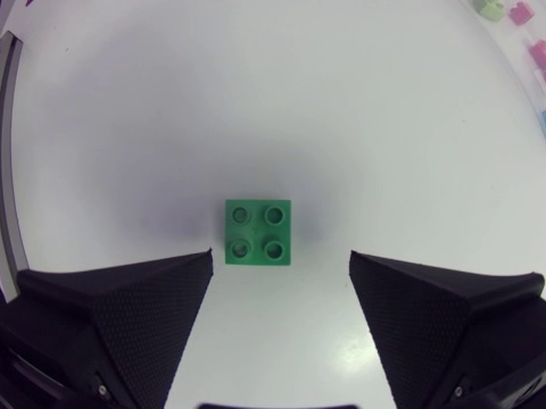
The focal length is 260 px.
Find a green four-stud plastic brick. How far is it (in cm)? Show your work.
Pixel: (258, 232)
Edges: (224, 232), (290, 232)
Size in the image = 290 - 224 = 66 px
True size ≈ 3.1 cm
Distance = focal length * true size / size in the image = 260 * 3.1 / 66 = 12.2 cm
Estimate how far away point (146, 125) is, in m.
0.145
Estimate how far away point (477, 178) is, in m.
0.146
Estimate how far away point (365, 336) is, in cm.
13.2
